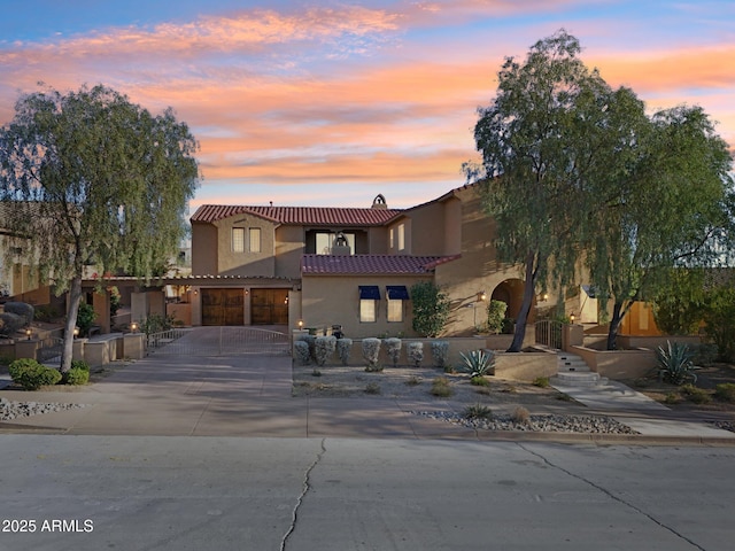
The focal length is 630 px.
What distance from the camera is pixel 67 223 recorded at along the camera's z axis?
15.8 meters

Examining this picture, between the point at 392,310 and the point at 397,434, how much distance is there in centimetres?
1214

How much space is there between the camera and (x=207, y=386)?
54.0ft

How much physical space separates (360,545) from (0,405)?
9.85 m

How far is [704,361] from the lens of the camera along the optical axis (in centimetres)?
2139

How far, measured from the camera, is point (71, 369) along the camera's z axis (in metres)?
16.2

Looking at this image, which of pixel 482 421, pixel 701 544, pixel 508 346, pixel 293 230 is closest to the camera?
pixel 701 544

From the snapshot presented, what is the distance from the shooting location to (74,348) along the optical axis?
18.7m

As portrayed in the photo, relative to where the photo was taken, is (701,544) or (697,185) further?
(697,185)

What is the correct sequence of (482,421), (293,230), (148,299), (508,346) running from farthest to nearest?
(293,230) → (148,299) → (508,346) → (482,421)

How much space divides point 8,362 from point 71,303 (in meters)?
3.94

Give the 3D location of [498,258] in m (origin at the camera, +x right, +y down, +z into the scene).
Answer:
(4.66, -0.59, 22.19)

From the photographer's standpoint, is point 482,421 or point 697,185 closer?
point 482,421

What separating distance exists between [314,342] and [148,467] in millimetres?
11322

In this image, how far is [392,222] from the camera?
31406 mm

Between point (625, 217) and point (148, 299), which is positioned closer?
point (625, 217)

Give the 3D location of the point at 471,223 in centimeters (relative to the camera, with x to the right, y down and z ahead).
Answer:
(402, -202, 2422)

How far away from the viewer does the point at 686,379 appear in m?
19.3

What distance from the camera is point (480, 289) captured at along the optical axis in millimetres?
24250

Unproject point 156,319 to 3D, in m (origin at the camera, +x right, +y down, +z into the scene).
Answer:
(-9.15, 1.92, 27.17)

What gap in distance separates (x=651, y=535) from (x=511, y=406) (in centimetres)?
786

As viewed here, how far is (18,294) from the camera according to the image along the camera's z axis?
2909 cm

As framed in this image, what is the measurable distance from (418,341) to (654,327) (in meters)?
11.9
